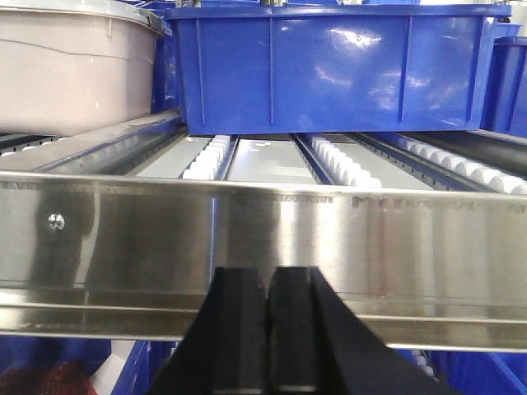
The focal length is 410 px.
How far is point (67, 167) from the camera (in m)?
0.26
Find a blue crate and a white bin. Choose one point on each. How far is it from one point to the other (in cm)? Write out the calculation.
Blue crate: at (329, 69), depth ~ 57.4 cm
White bin: at (78, 74), depth ~ 45.5 cm
Gap across the image ~ 30.0 cm
Depth gap = 57.4 - 45.5 = 11.9 cm
Straight-line distance = sqrt(gap across the image**2 + depth gap**2) = sqrt(30.0**2 + 11.9**2) = 32.3 cm
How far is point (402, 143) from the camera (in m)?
0.64
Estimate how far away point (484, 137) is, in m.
0.56
